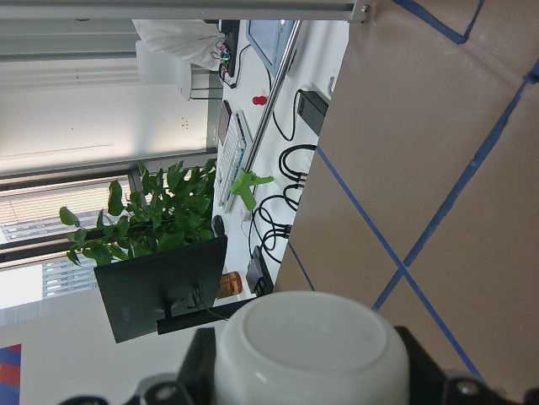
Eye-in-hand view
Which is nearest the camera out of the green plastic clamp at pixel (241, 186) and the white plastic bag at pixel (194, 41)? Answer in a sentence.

Of the green plastic clamp at pixel (241, 186) and the white plastic bag at pixel (194, 41), the lower depth value goes to the green plastic clamp.

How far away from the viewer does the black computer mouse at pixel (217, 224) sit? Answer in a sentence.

The camera sees the black computer mouse at pixel (217, 224) at a depth of 158.7 cm.

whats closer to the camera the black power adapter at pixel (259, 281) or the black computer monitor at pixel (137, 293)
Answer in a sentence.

Of the black power adapter at pixel (259, 281) and the black computer monitor at pixel (137, 293), nearest the camera position is the black computer monitor.

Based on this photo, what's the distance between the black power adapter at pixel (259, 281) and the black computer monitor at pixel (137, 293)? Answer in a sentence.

The black power adapter at pixel (259, 281) and the black computer monitor at pixel (137, 293) sit about 34.6 cm from each other.

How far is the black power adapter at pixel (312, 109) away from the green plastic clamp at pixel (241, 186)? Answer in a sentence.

distance from the black power adapter at pixel (312, 109) to the green plastic clamp at pixel (241, 186) is roughly 31.1 cm

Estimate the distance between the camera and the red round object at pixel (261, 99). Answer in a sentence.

From the lens, the red round object at pixel (261, 99) is about 95.2 cm away.

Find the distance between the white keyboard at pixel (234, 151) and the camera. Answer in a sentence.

From the lens, the white keyboard at pixel (234, 151) is about 116.2 cm away.

